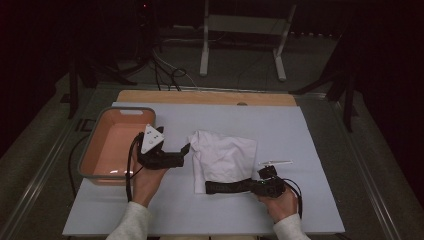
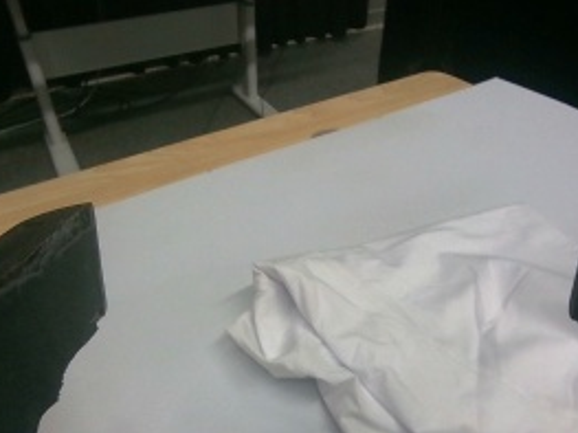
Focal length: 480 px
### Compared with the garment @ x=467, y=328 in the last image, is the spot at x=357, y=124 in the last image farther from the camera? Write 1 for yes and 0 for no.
1

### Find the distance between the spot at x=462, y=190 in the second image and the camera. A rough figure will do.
16 inches

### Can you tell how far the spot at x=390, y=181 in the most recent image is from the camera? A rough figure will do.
16 inches

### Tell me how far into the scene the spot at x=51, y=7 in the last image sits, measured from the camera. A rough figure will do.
62 inches

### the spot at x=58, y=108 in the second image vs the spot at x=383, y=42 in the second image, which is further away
The spot at x=58, y=108 in the second image

